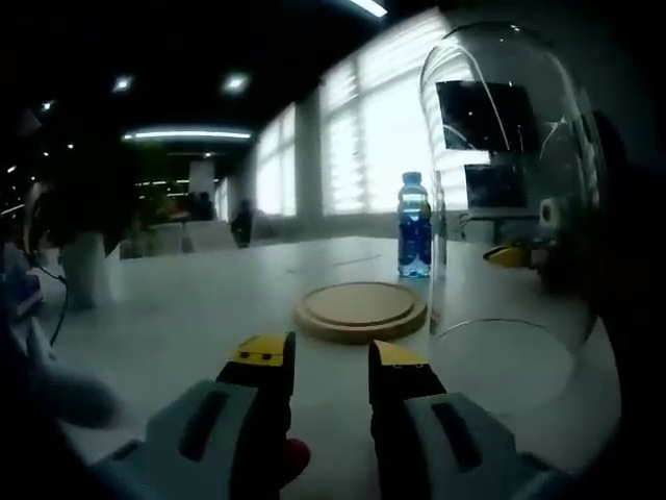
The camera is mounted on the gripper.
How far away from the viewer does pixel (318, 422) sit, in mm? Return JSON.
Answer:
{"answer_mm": 114}
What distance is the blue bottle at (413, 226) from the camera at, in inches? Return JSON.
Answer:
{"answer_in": 16.7}
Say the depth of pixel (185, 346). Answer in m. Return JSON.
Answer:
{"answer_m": 0.200}
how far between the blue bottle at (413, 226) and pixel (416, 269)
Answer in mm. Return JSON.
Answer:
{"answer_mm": 87}
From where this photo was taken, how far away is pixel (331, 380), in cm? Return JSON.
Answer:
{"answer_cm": 16.4}
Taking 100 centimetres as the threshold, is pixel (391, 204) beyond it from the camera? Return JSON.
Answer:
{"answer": true}
